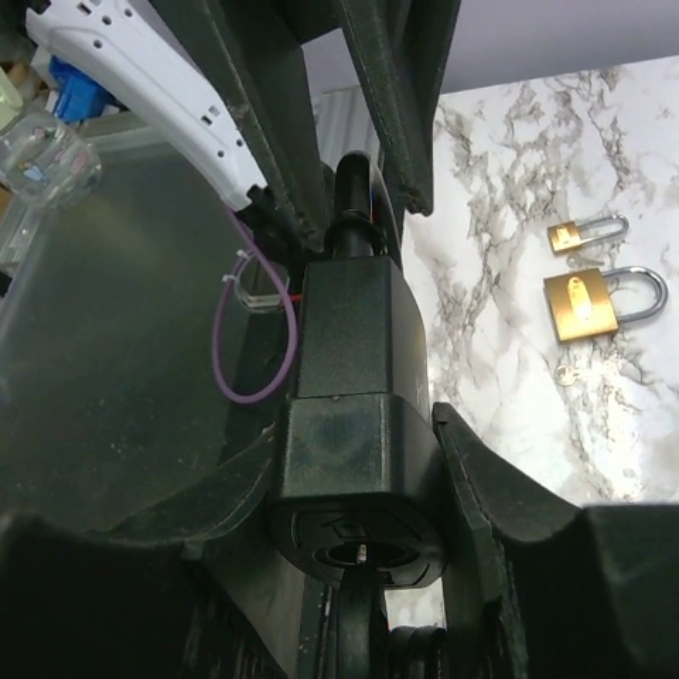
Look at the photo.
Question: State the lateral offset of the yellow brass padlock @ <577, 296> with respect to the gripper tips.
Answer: 16.9 centimeters right

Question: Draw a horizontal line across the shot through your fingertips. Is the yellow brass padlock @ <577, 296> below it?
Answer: no

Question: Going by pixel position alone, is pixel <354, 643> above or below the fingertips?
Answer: below

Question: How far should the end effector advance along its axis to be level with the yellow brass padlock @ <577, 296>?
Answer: ~26.8 centimeters

